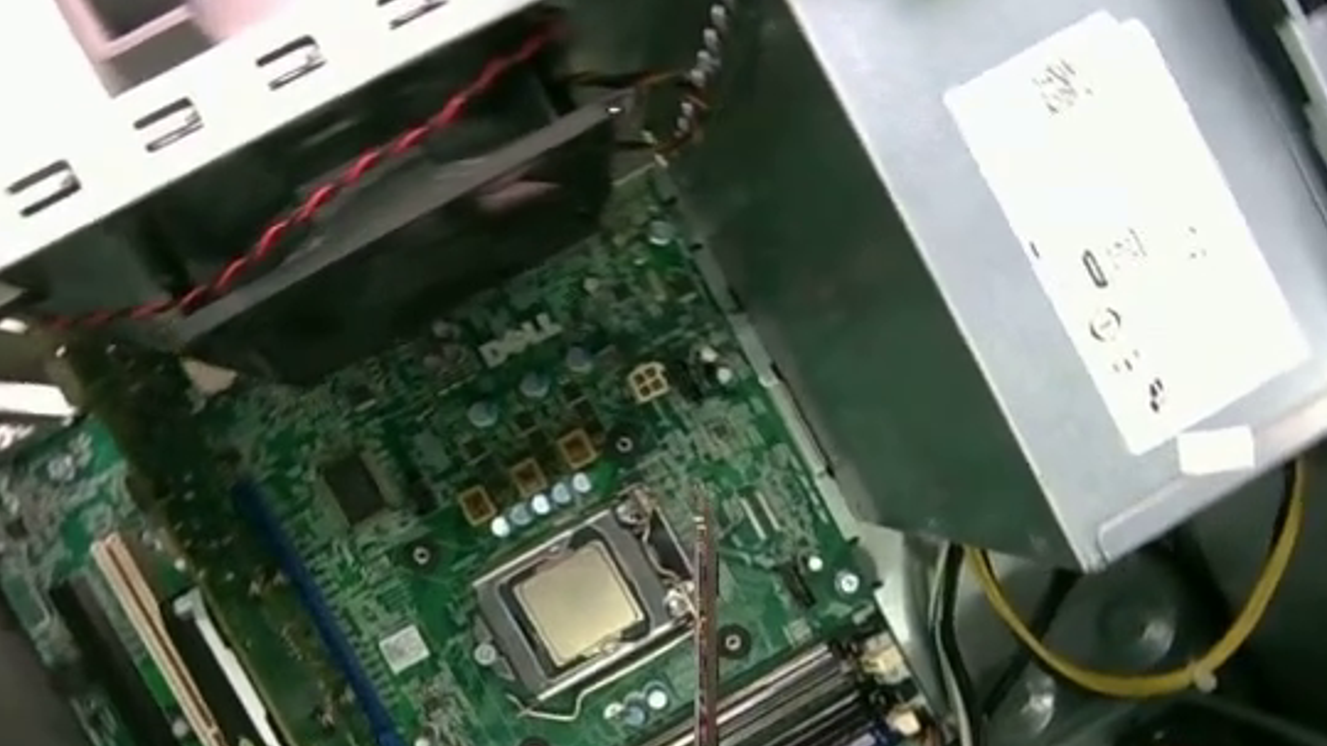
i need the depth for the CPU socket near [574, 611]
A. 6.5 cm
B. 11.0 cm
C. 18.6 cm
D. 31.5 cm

D

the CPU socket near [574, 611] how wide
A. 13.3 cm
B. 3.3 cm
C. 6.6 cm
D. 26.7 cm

C

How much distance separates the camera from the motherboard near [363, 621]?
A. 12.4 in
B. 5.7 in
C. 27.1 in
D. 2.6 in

A

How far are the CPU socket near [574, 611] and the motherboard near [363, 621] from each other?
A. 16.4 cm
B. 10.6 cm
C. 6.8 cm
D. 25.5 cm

C

